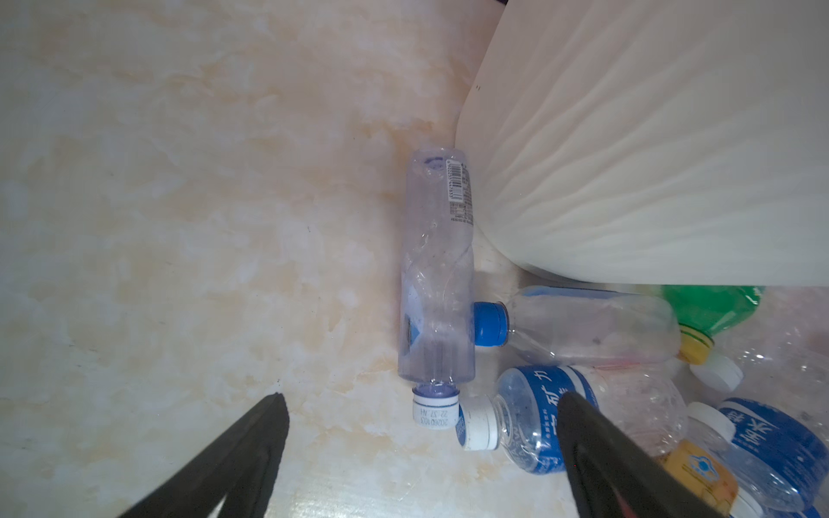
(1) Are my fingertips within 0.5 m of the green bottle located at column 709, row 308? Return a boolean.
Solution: True
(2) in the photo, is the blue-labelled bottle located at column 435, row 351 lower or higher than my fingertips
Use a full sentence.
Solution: In the photo, the blue-labelled bottle located at column 435, row 351 appears higher than the fingertips.
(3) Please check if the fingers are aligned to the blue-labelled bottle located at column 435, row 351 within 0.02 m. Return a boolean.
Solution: False
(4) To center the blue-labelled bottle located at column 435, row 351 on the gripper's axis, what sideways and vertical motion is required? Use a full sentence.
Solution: It's 0.01 m right and 0.05 m down in the gripper's frame.
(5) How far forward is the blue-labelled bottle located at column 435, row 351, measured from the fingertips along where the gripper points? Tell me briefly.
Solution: Around 0.08 m to go.
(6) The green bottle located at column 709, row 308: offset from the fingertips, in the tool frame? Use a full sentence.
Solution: The gripper should go 0.25 m right, 0.07 m down and 0.14 m forward.
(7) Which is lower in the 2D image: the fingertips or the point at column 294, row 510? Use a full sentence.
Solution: In the 2D image, the point at column 294, row 510 appears lower than the fingertips.
